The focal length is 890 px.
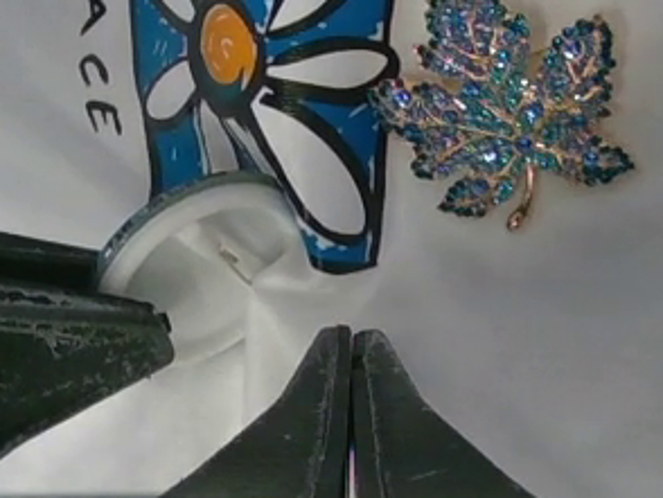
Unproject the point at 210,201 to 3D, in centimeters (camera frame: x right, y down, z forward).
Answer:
(-2.0, -0.8, 15.0)

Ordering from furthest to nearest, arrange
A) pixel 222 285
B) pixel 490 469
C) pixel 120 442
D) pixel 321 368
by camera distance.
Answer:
pixel 120 442, pixel 222 285, pixel 321 368, pixel 490 469

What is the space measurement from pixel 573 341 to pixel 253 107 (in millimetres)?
67

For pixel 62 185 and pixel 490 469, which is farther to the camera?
pixel 62 185

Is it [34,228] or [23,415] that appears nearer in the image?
[23,415]

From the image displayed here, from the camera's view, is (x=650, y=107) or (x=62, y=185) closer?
(x=650, y=107)

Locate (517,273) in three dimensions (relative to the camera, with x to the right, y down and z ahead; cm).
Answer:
(3.0, 0.4, 14.2)

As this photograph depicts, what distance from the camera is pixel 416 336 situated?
0.502ft

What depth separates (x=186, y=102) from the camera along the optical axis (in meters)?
0.168

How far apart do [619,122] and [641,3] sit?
0.056 feet

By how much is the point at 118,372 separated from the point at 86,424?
0.057 metres

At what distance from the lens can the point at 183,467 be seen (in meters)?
0.180

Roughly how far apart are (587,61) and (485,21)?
0.017 m

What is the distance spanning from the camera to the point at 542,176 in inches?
5.37

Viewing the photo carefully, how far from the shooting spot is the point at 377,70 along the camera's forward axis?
0.477ft

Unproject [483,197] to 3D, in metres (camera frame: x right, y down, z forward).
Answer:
(0.025, -0.008, 0.142)

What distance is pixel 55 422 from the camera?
147mm

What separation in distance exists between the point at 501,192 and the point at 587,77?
23mm

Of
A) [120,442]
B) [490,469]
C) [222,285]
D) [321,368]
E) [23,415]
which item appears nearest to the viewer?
[490,469]

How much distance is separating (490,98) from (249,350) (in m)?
0.067

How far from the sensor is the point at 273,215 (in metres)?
0.155

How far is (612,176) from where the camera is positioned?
130 mm

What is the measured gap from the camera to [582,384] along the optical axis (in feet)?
0.451
